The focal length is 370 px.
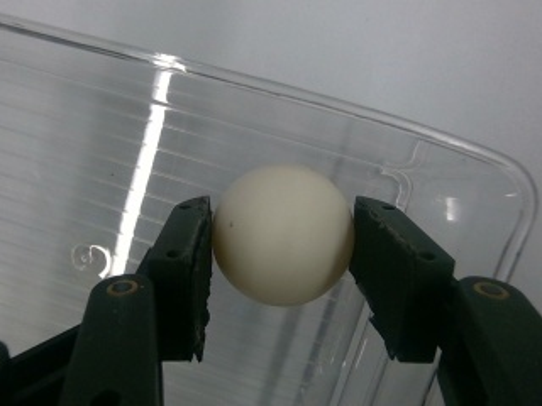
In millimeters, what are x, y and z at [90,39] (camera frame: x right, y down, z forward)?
(-78, -70, 152)

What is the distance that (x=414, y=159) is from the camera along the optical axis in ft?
0.502

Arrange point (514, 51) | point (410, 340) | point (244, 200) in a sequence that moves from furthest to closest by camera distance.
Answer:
point (514, 51) → point (244, 200) → point (410, 340)

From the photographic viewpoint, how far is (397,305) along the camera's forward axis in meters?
0.076

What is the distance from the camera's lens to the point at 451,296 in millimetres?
71

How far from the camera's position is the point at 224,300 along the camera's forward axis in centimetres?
16.2

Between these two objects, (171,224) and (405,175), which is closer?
(171,224)

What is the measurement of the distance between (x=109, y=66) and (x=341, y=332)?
0.152 meters

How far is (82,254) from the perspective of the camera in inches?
6.37

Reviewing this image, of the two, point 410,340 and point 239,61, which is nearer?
point 410,340

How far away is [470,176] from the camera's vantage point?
15.3 cm

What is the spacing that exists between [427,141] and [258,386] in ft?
0.424

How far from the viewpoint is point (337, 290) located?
6.27 inches

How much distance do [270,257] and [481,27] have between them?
0.424ft

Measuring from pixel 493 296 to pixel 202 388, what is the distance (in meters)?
0.140

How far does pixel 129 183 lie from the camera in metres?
0.157

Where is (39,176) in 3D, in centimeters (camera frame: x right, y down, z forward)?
(-10.4, -1.2, 15.8)
